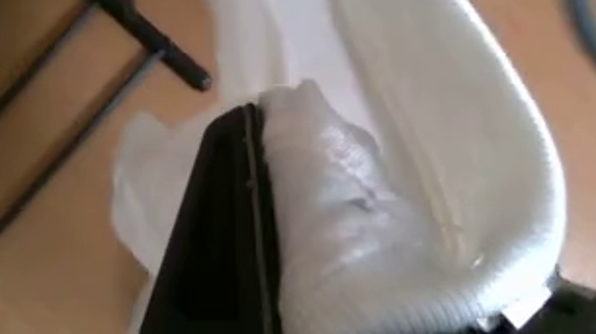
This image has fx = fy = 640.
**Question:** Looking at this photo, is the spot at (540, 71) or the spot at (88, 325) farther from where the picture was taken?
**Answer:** the spot at (540, 71)

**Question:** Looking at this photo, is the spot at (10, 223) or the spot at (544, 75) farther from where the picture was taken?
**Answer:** the spot at (544, 75)

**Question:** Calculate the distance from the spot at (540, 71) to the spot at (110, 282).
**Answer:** 3.3ft

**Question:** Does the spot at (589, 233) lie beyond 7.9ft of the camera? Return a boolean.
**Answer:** false

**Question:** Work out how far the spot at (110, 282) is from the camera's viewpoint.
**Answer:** 4.0ft

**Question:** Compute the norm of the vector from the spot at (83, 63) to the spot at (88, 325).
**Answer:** 1.7ft

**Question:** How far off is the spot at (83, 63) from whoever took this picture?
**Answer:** 4.1ft

